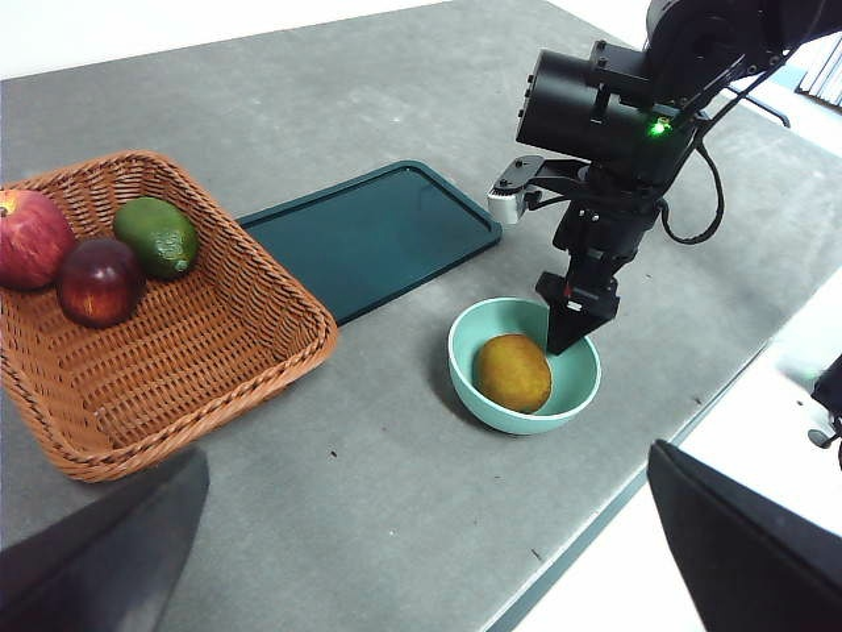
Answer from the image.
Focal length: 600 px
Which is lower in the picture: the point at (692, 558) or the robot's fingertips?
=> the point at (692, 558)
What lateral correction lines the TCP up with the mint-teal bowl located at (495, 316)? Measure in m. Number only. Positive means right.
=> 0.05
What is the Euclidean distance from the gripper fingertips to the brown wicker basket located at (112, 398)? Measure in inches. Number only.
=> 15
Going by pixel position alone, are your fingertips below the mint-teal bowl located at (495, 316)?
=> yes
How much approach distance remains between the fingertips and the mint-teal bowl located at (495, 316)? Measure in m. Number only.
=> 0.37
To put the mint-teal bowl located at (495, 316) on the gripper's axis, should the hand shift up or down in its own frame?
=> down
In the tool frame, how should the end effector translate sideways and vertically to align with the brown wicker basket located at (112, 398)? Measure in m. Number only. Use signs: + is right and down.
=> -0.23, 0.13
